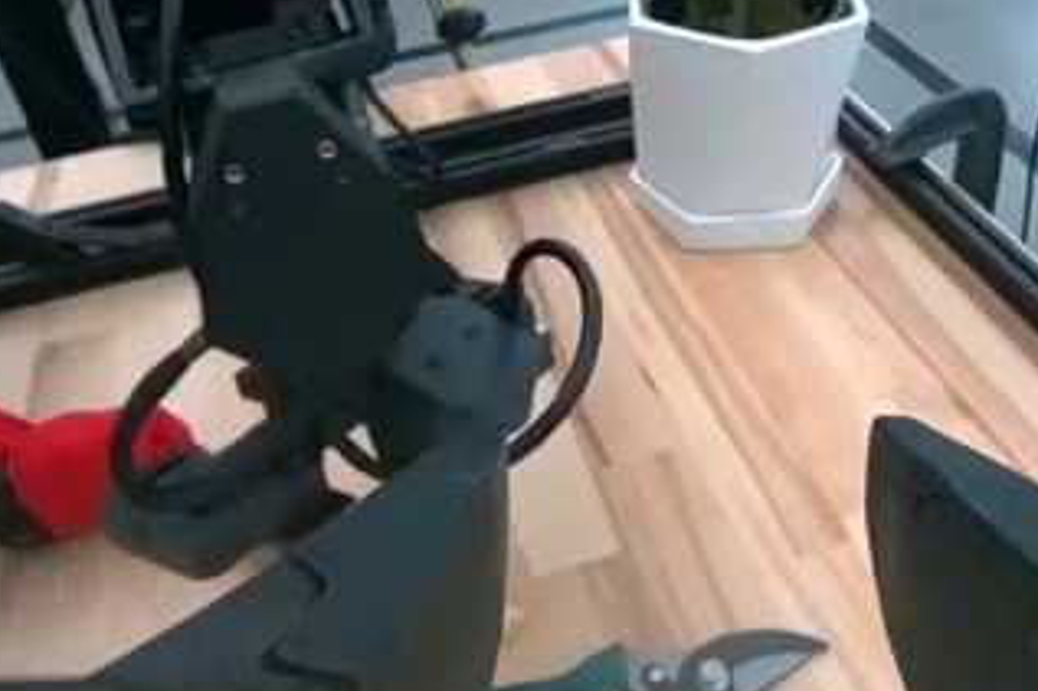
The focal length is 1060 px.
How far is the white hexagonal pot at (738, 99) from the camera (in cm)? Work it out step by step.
Real size: about 11.8 cm
Edge pixels: (633, 103), (843, 103)
Apparent size = 843 - 633 = 210 px
Distance = focal length * real size / apparent size = 1060 * 11.8 / 210 = 59.6 cm
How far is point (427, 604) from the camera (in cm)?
6.8
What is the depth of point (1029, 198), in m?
2.146
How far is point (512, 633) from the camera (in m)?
0.441
